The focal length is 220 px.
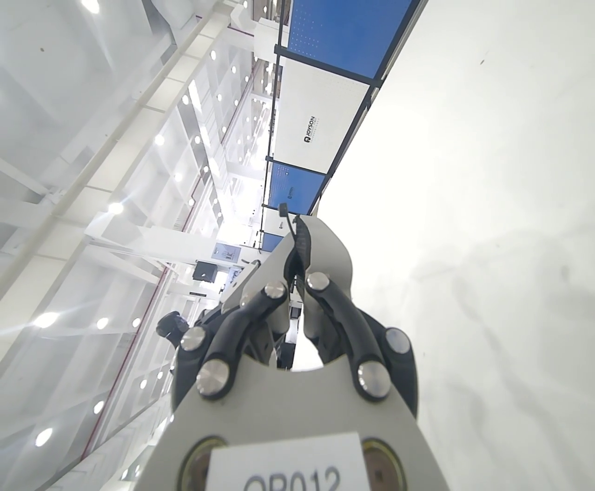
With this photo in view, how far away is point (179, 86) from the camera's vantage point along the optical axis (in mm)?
4905

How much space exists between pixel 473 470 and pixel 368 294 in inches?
6.53

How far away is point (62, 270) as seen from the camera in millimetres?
3355

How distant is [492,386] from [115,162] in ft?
18.755

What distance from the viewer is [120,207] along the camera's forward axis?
173.48 inches

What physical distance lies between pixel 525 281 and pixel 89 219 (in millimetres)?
5239

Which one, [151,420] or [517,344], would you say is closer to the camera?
[517,344]

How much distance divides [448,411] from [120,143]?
592.6 centimetres

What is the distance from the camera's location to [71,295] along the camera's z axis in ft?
12.635

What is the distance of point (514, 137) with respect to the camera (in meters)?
0.134

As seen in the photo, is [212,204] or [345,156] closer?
[345,156]

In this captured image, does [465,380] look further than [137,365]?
No

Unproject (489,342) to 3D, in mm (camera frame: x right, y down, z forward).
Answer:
(108, 62, 120)

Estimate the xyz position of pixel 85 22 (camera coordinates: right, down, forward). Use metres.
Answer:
(-3.658, -3.595, 3.427)

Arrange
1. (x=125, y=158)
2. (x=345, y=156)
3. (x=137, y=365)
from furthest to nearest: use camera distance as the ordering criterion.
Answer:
1. (x=137, y=365)
2. (x=125, y=158)
3. (x=345, y=156)

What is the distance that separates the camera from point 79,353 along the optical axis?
4.223 metres

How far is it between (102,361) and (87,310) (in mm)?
1492

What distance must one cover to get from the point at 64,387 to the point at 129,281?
221.2 cm

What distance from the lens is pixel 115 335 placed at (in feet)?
16.440

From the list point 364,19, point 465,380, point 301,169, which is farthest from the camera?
point 301,169

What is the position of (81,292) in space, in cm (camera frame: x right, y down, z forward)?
(-430.6, 112.2, 403.4)

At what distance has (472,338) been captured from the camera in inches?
5.10

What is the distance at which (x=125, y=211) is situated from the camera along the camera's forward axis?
15.215ft
